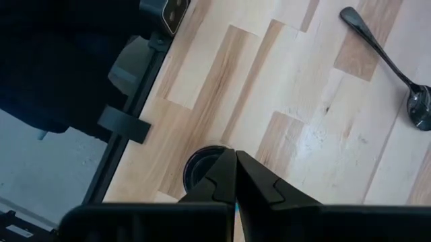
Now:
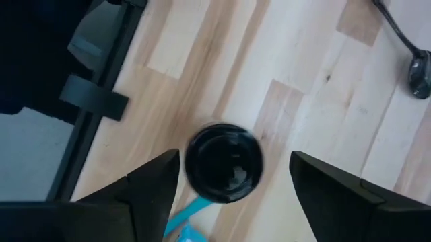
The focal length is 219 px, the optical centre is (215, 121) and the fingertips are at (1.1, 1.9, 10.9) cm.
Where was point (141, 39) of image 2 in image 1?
[163, 77]
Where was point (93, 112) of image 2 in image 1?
[122, 135]
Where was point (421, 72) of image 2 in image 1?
[421, 105]
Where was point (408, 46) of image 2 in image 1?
[405, 81]
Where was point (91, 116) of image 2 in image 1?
[120, 139]
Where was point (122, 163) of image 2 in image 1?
[143, 179]
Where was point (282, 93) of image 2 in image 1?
[283, 122]
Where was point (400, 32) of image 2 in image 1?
[396, 68]
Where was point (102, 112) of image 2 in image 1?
[128, 136]
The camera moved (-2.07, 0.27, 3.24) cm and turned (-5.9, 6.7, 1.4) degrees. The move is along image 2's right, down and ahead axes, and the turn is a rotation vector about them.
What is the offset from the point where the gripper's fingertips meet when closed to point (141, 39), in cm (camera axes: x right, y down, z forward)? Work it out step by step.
In image 1: (163, 77)
Lens distortion: small
Without the rotation = (163, 77) rotated by (5.9, -6.7, -1.4) degrees = (132, 53)
Shift in y = 53 - 39 = 14 px
Pixels from centre = 53 - 121 = -68 px
Depth = (focal length * move down - pixels from centre * move ahead) / shift = (219 * 0.27 - (-68) * 3.24) / 14 = (59.13 - (-220.32)) / 14 = 279.45 / 14 = 20.0 cm
Right of the camera = (x - centre x) * depth / focal length = (141 - 215) * 20.0 / 219 = -6.8 cm
Down from the camera = (y - centre y) * depth / focal length = (39 - 121) * 20.0 / 219 = -7.5 cm
Offset = (right, down, depth) - fingertips = (-6.8, -7.5, 20.0) - (1.1, 1.9, 10.9) = (-7.9, -9.4, 9.1) cm
Would closing now pinch that exact spot? no
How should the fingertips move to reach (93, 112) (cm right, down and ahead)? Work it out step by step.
In image 1: (122, 135)
Lens distortion: small
Without the rotation = (122, 135) rotated by (5.9, -6.7, -1.4) degrees = (90, 115)
Shift in x = 90 - 93 = -3 px, too small to triangulate
Estimated depth ≈ 20.0 cm
Right of the camera = (x - centre x) * depth / focal length = (93 - 215) * 20.0 / 219 = -11.1 cm
Down from the camera = (y - centre y) * depth / focal length = (112 - 121) * 20.0 / 219 = -0.8 cm
Offset = (right, down, depth) - fingertips = (-11.1, -0.8, 20.0) - (1.1, 1.9, 10.9) = (-12.2, -2.7, 9.1) cm
Would closing now pinch that exact spot? no
